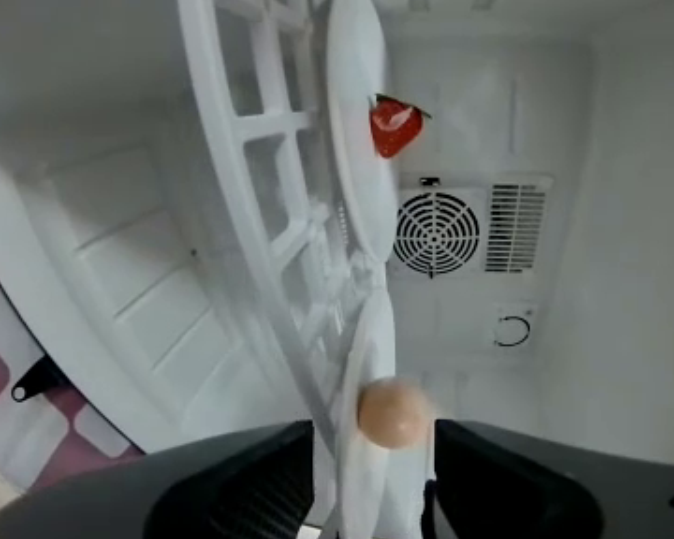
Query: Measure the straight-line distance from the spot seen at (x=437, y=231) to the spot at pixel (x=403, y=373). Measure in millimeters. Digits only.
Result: 181
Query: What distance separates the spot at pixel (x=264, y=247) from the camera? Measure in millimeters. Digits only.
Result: 70
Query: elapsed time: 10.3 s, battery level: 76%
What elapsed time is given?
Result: The elapsed time given is 10.3 s.
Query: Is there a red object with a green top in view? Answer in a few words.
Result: Yes, there is.
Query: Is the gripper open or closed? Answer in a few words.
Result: It is open.
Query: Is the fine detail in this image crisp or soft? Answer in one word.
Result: Soft
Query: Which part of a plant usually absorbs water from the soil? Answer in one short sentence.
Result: The roots usually absorb water from the soil.
